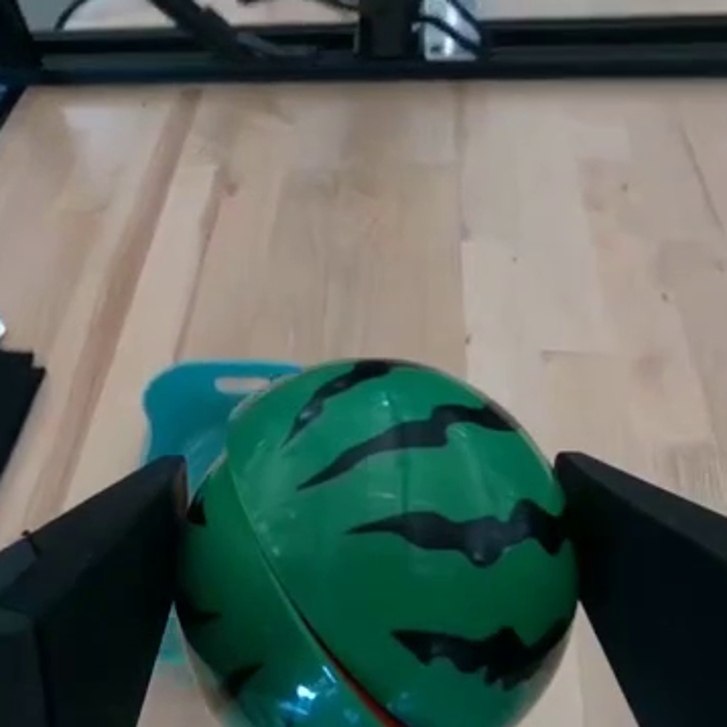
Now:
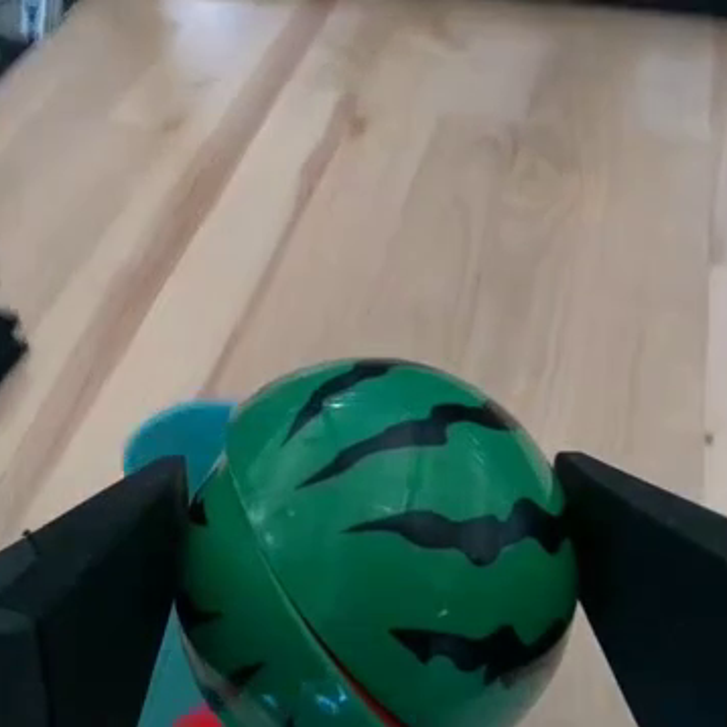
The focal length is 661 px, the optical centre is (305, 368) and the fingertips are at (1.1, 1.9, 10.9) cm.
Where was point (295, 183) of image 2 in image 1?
[197, 235]
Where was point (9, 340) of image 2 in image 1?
[30, 368]
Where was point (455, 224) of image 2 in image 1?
[306, 243]
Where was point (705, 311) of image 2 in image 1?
[460, 269]
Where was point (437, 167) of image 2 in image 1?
[289, 208]
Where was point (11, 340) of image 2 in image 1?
[32, 368]
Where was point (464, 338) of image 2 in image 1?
[322, 314]
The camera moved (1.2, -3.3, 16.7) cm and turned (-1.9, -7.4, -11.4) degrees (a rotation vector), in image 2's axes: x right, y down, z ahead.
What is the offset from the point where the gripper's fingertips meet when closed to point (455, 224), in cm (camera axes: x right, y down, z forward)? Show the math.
Match in image 1: (306, 243)
Lens distortion: small
With the camera's turn undone = (306, 243) rotated by (1.9, 7.4, 11.4) degrees = (419, 230)
Shift in x = 419 - 455 = -36 px
Pixels from centre = 419 - 305 = 114 px
Depth = (focal length * move right - pixels from centre * move ahead) / shift = (661 * 1.2 - 114 * 16.7) / (-36) = (793.2 - 1903.8) / (-36) = -1110.6 / (-36) = 30.8 cm
Right of the camera = (x - centre x) * depth / focal length = (455 - 305) * 30.8 / 661 = 7.0 cm
Down from the camera = (y - centre y) * depth / focal length = (224 - 368) * 30.8 / 661 = -6.7 cm
From the fingertips = (right, down, depth) - fingertips = (7.0, -6.7, 30.8) - (1.1, 1.9, 10.9) = (5.9, -8.6, 19.9) cm
Between the fingers? no
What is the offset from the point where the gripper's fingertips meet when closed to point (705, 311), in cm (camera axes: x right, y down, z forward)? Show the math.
Match in image 1: (460, 269)
Lens distortion: small
With the camera's turn undone = (460, 269) rotated by (1.9, 7.4, 11.4) degrees = (574, 285)
Shift in x = 574 - 705 = -131 px
Pixels from centre = 574 - 305 = 269 px
Depth = (focal length * move right - pixels from centre * move ahead) / shift = (661 * 1.2 - 269 * 16.7) / (-131) = (793.2 - 4492.3) / (-131) = -3699.1 / (-131) = 28.2 cm
Right of the camera: about 17.3 cm
Down from the camera: about -2.5 cm
From the fingertips = (right, down, depth) - fingertips = (17.3, -2.5, 28.2) - (1.1, 1.9, 10.9) = (16.2, -4.4, 17.3) cm
Between the fingers? no
